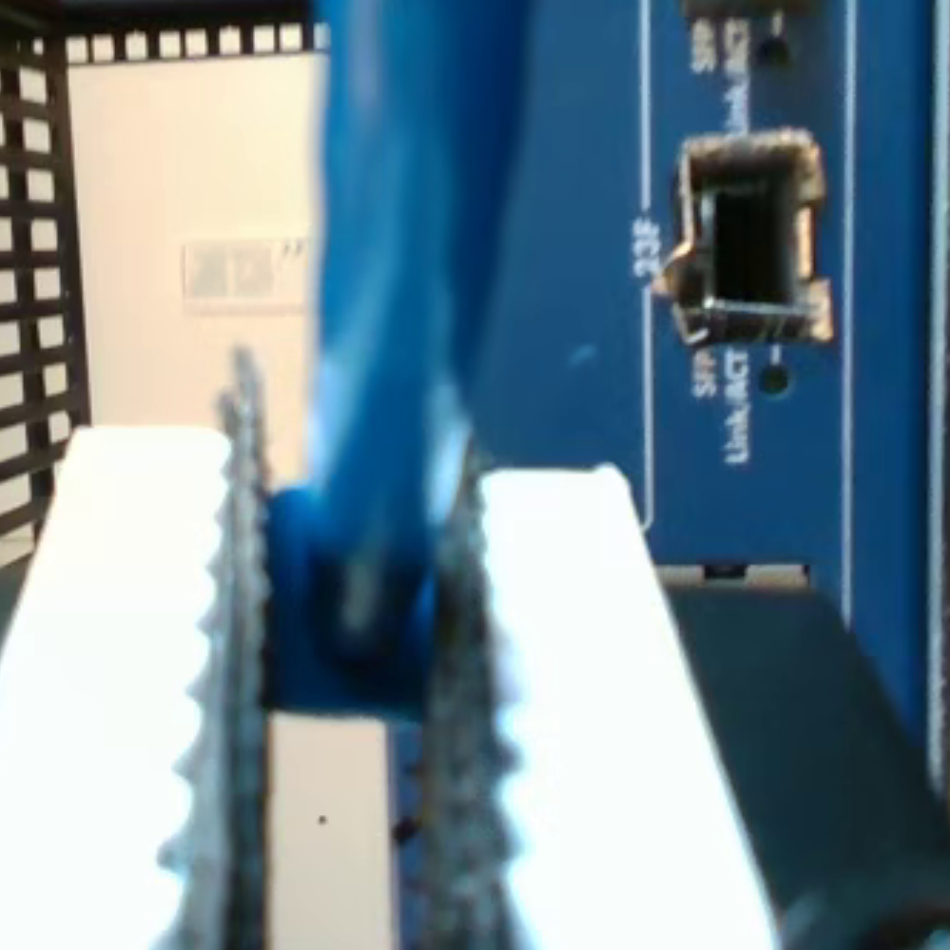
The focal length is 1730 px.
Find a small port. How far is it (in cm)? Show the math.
Pixel: (748, 266)
Edge pixels: (736, 134), (745, 345)
Size in the image = sqrt((745 - 736)^2 + (345 - 134)^2) = 211 px
Physical size: about 1.7 cm
Depth = focal length * physical size / size in the image = 1730 * 1.7 / 211 = 13.9 cm
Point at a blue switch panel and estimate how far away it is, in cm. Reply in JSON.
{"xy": [877, 406], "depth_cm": 14.4}
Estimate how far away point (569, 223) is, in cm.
14.8
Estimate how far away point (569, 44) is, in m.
0.14
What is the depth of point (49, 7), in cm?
55.8
